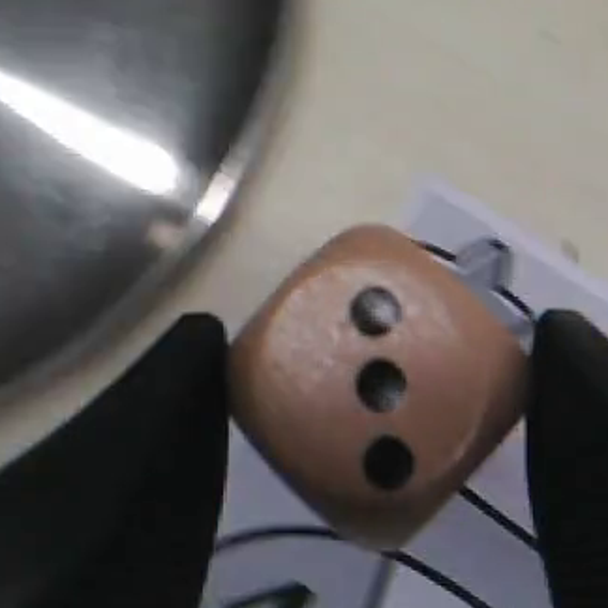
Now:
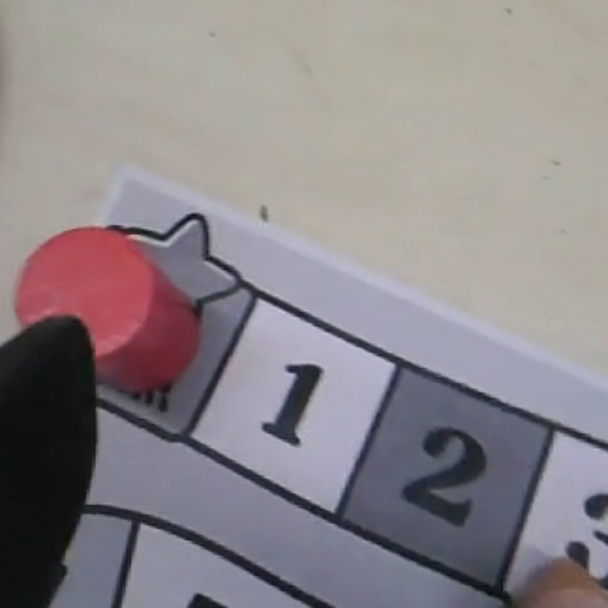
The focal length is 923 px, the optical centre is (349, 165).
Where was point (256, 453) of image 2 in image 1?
hidden
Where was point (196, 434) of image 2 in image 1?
[472, 484]
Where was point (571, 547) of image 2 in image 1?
out of view
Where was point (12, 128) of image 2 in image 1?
[308, 104]
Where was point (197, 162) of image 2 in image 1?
[503, 181]
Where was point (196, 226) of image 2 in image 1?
[494, 253]
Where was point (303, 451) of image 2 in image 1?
hidden
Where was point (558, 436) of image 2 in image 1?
out of view
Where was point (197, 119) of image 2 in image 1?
[508, 131]
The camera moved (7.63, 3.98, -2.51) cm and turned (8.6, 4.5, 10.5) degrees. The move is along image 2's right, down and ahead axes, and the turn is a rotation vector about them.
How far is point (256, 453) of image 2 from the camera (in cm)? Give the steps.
In image 1: hidden, so can't triangulate
Estimated depth ~ 26.3 cm
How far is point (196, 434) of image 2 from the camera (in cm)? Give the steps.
In image 1: (472, 484)
Lens distortion: small
With the camera's turn undone = (472, 484) rotated by (-8.6, -4.5, -10.5) degrees = (477, 620)
Parallax in x = 477 - 196 = 281 px
Pixels from centre = 477 - 349 = 128 px
Depth = (focal length * move right - pixels from centre * move ahead) / parallax = (923 * 7.63 - 128 * (-2.51)) / 281 = (7042.49 - (-321.28)) / 281 = 7363.77 / 281 = 26.2 cm
